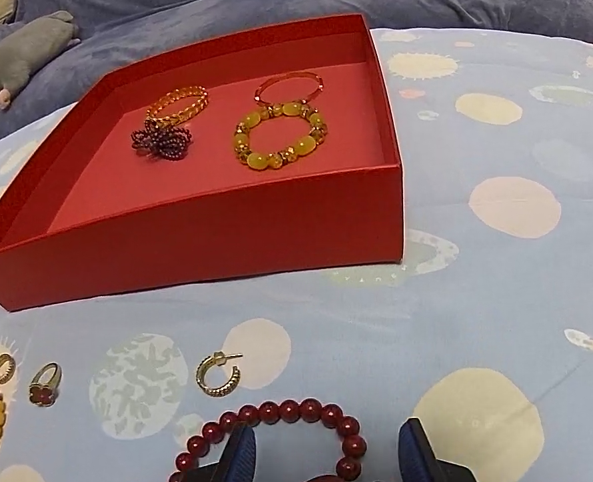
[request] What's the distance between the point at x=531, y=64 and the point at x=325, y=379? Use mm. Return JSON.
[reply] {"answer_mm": 340}
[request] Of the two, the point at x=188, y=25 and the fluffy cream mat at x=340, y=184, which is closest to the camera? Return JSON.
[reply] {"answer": null}
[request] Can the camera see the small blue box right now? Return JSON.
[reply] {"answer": false}
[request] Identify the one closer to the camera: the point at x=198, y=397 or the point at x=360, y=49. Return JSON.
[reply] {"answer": "point at x=198, y=397"}
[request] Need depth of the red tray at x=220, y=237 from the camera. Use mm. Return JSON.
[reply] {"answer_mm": 169}
